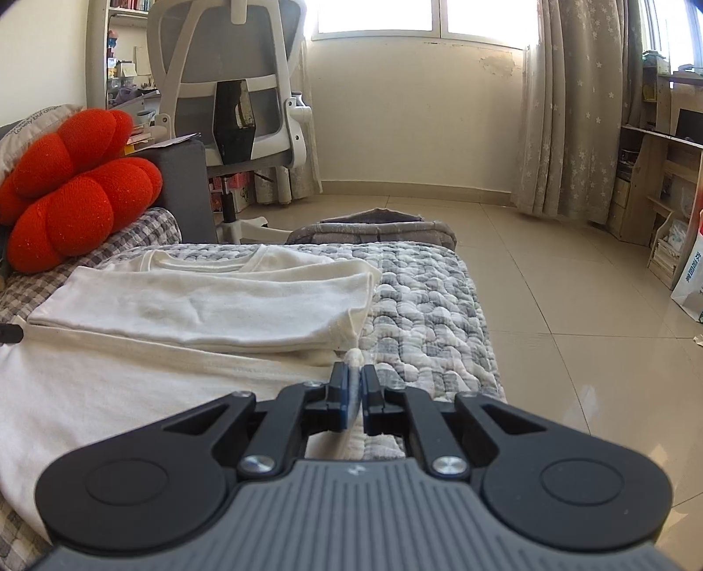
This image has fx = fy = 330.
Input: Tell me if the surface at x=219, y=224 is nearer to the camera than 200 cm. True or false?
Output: true
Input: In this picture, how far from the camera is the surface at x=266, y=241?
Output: 127.8 cm
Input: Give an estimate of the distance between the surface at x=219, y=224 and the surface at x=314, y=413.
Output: 125.9 cm
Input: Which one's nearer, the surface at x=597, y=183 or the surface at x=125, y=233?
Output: the surface at x=125, y=233
